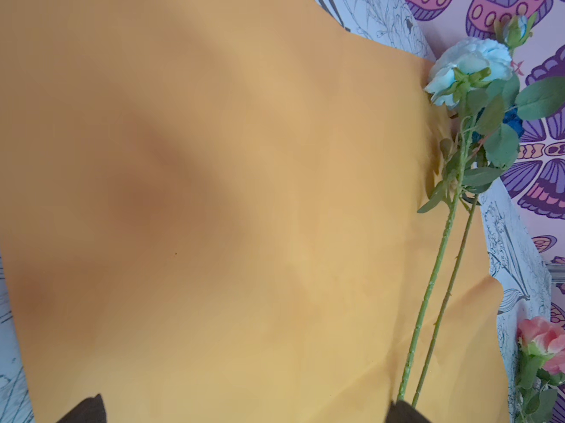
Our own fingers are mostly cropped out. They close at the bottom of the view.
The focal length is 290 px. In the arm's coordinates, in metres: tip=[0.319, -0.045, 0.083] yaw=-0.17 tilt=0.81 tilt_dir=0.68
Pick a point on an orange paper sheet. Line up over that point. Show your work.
Orange paper sheet: pixel (209, 142)
Going straight down, the gripper lands at: (161, 368)
Offset right in the image ~ 0.026 m
Offset up in the image ~ 0.123 m
Image right, in the arm's axes = (cos(yaw), sin(yaw)) = (cos(-0.17), sin(-0.17)) = (0.986, -0.169)
Image up, in the arm's axes = (-sin(yaw), cos(yaw)) = (0.169, 0.986)
Move = offset right * image right + offset up * image up = 0.026 * (0.986, -0.169) + 0.123 * (0.169, 0.986) = (0.046, 0.117) m
Target = tip + move = (0.319, -0.045) + (0.046, 0.117) = (0.365, 0.072) m
Length of the move = sqrt(0.046**2 + 0.117**2) = 0.126 m
Lined up before the move (within 0.02 m)? 0.126 >= 0.02, so no
